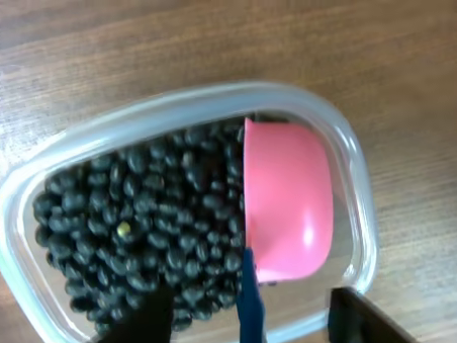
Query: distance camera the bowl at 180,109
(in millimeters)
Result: 123 millimeters
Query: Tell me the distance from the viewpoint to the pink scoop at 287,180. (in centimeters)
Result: 13.4 centimeters
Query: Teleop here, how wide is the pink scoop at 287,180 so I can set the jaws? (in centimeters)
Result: 3.6 centimeters
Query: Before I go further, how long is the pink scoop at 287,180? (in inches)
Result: 2.7 inches
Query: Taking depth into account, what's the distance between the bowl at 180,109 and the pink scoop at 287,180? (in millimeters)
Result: 50 millimeters
